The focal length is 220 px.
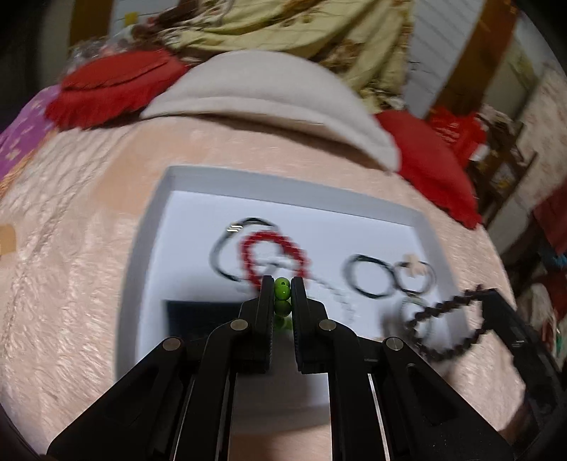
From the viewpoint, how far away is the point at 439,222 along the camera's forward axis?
1.113 feet

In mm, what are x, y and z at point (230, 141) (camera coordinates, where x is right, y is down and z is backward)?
(-71, -127, -282)

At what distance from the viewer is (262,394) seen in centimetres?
12.2

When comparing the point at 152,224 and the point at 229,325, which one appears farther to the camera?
the point at 152,224

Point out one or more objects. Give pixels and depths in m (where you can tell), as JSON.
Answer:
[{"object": "green bead bracelet", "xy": [282, 288]}, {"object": "blue box", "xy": [202, 316], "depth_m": 0.116}, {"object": "white tray", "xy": [149, 227], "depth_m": 0.150}, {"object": "white pearl string", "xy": [330, 294]}, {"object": "peach quilted bedspread", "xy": [71, 248]}, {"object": "red bead bracelet", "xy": [273, 255]}]

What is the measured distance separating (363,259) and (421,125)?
0.472 metres

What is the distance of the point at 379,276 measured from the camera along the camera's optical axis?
21.5 cm

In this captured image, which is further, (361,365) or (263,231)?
(263,231)

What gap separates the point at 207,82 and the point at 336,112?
0.670 feet

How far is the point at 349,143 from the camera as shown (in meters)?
0.309

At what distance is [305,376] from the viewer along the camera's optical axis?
0.138 metres

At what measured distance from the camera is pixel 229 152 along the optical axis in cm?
26.6

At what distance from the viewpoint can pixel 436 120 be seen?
0.897m

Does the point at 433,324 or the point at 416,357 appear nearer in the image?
the point at 416,357

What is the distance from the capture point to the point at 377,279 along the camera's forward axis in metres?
0.211

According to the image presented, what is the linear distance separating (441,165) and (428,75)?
885 millimetres

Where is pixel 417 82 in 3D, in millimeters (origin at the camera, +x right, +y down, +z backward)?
(726, -797, -786)

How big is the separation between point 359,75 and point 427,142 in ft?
1.680
